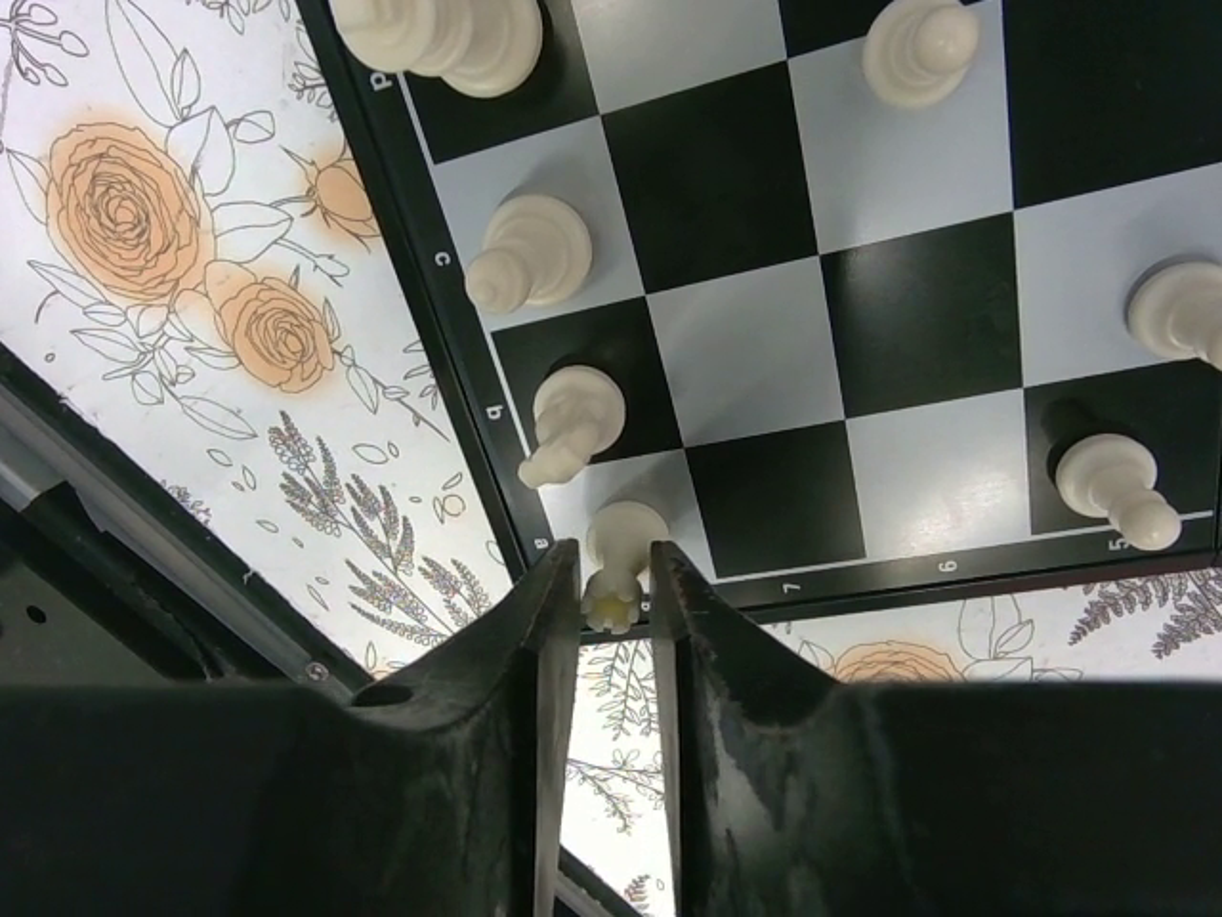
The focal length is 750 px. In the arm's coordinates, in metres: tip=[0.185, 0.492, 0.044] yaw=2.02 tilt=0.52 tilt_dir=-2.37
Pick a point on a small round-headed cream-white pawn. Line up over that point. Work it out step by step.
Small round-headed cream-white pawn: pixel (923, 42)
Going straight down, the gripper lands at: (609, 564)
Offset right in the picture ≈ 0.045 m
Offset up in the picture ≈ 0.088 m
Picture right, in the arm's axes = (cos(yaw), sin(yaw)) = (cos(2.02), sin(2.02)) = (-0.434, 0.901)
Picture up, in the arm's axes = (-sin(yaw), cos(yaw)) = (-0.901, -0.434)
Move = offset right * picture right + offset up * picture up = 0.045 * (-0.434, 0.901) + 0.088 * (-0.901, -0.434) = (-0.099, 0.002) m
Target = tip + move = (0.185, 0.492) + (-0.099, 0.002) = (0.086, 0.494) m
Distance to move = sqrt((-0.099)^2 + 0.002^2) = 0.099 m
Already lined up (within 0.02 m)? 0.099 >= 0.02, so no
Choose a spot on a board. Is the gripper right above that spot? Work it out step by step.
Board: pixel (850, 304)
Going straight down, the gripper lands at: (609, 564)
Offset right in the picture ≈ 0.042 m
Offset up in the picture ≈ 0.051 m
Picture right, in the arm's axes = (cos(yaw), sin(yaw)) = (cos(2.02), sin(2.02)) = (-0.434, 0.901)
Picture up, in the arm's axes = (-sin(yaw), cos(yaw)) = (-0.901, -0.434)
Move = offset right * picture right + offset up * picture up = 0.042 * (-0.434, 0.901) + 0.051 * (-0.901, -0.434) = (-0.064, 0.016) m
Target = tip + move = (0.185, 0.492) + (-0.064, 0.016) = (0.121, 0.508) m
Distance to move = sqrt((-0.064)^2 + 0.016^2) = 0.066 m
Lined up (within 0.02 m)? 0.066 >= 0.02, so no
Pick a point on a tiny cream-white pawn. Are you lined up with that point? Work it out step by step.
Tiny cream-white pawn: pixel (1104, 472)
Going straight down, the gripper lands at: (609, 564)
Offset right in the picture ≈ 0.089 m
Offset up in the picture ≈ 0.023 m
Picture right, in the arm's axes = (cos(yaw), sin(yaw)) = (cos(2.02), sin(2.02)) = (-0.434, 0.901)
Picture up, in the arm's axes = (-sin(yaw), cos(yaw)) = (-0.901, -0.434)
Move = offset right * picture right + offset up * picture up = 0.089 * (-0.434, 0.901) + 0.023 * (-0.901, -0.434) = (-0.059, 0.070) m
Target = tip + move = (0.185, 0.492) + (-0.059, 0.070) = (0.126, 0.562) m
Distance to move = sqrt((-0.059)^2 + 0.070^2) = 0.092 m
Lined up (within 0.02 m)? 0.092 >= 0.02, so no
